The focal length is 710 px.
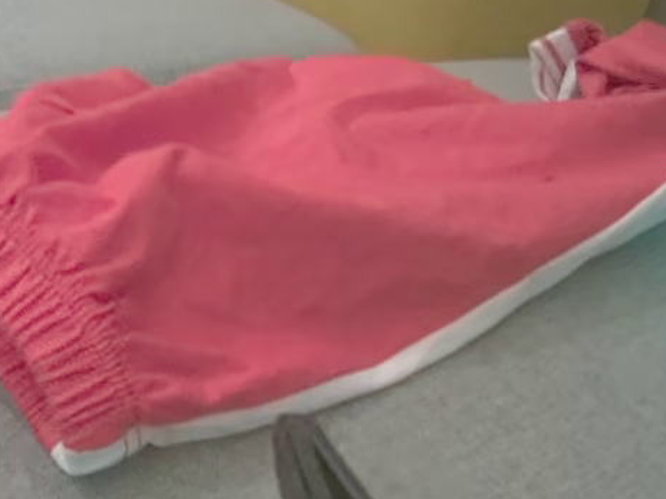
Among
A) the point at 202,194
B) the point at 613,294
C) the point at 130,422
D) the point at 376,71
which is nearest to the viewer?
the point at 130,422

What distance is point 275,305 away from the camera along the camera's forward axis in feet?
0.611

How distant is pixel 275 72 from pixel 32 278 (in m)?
0.168

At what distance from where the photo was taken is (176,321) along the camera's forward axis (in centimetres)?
16.6

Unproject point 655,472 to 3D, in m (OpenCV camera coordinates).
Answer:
(0.081, 0.058, 0.200)

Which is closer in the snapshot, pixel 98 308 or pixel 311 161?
pixel 98 308

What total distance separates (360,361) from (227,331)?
0.130 feet

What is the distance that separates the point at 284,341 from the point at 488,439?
0.057 meters

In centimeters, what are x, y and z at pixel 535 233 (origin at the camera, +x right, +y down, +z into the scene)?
(5.9, -0.3, 24.1)

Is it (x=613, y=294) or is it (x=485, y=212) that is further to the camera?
(x=613, y=294)

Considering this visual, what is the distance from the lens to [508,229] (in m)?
0.235

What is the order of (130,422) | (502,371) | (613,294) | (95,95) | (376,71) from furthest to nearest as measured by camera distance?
(376,71), (613,294), (95,95), (502,371), (130,422)

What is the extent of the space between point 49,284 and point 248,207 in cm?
5.6

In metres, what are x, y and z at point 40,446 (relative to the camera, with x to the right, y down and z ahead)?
(-0.065, 0.044, 0.148)

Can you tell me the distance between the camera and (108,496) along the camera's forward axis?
5.57 inches

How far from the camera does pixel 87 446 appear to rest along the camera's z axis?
13.7 centimetres

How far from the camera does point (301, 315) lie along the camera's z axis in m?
0.191

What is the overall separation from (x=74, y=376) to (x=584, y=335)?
16.5cm

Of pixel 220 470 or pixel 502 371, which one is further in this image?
pixel 502 371

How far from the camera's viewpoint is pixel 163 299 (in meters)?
0.165

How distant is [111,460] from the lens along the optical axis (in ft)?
0.469

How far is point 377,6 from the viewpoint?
81.7 cm

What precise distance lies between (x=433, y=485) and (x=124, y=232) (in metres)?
0.094
